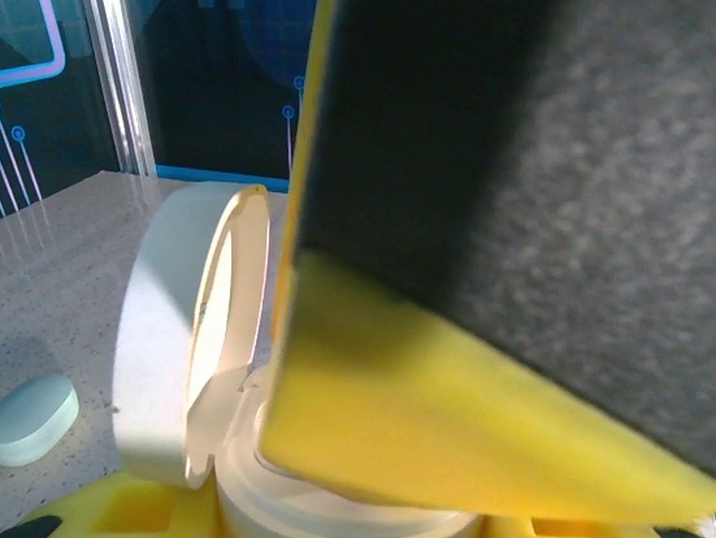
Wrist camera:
The distance from the camera to the round white charging case at x=346, y=536 is 5.6 centimetres.
The camera sees the mint case at x=27, y=420 at a depth of 29.1 centimetres.
Looking through the camera, the lid at x=172, y=342 is about 5.0 centimetres away.
The estimated distance from the spot at x=688, y=415 to the lid at x=172, y=342 is 4.3 centimetres.
Measured from the camera, the spot at x=665, y=293 is 2.9 centimetres away.
The scene depth at the spot at x=81, y=374 is 36.2 centimetres.
